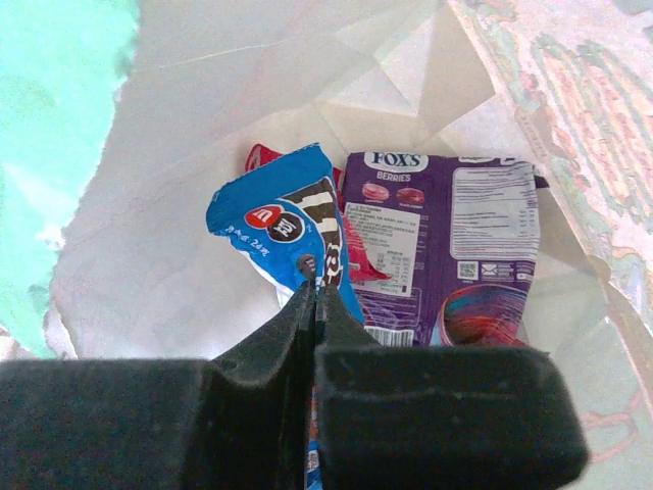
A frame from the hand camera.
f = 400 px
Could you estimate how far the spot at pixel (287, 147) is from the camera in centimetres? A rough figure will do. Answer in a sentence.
The spot at pixel (287, 147) sits about 27 cm away.
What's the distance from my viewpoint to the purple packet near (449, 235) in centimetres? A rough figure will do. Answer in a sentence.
I'd estimate 25 cm.
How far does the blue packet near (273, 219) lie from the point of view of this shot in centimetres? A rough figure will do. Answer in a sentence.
It's about 14 cm away.
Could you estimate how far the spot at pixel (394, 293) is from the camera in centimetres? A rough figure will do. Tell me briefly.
24 cm, roughly.
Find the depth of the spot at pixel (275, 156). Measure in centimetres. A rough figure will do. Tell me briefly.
Depth: 24 cm.
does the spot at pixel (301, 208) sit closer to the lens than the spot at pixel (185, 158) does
Yes
